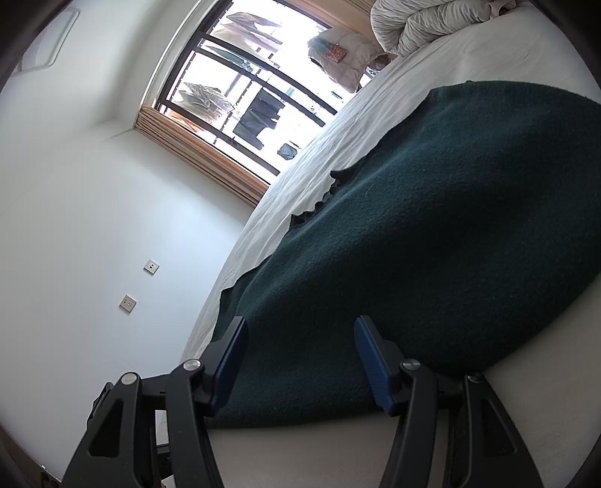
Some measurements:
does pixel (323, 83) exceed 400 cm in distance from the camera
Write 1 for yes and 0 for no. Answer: 0
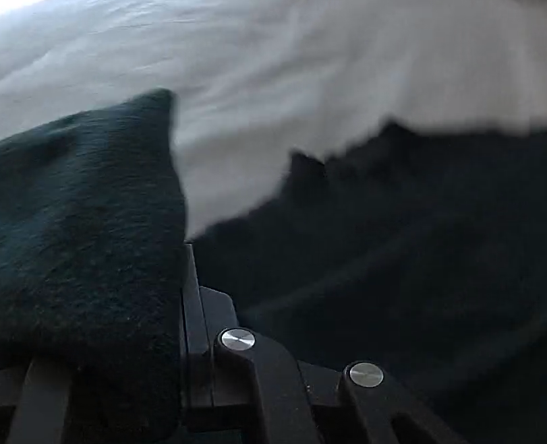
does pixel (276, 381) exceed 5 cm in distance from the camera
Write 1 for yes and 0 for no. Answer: 1
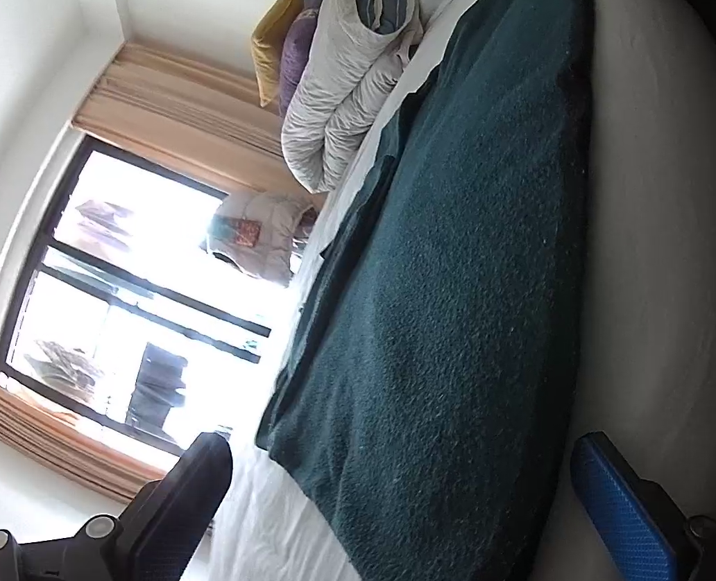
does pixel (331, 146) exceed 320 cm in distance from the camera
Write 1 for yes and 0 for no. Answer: 0
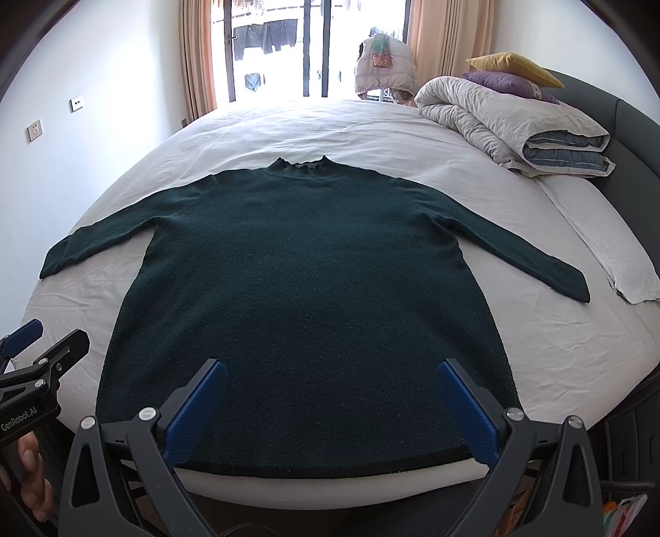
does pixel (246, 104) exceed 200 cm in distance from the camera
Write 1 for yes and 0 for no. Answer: 0
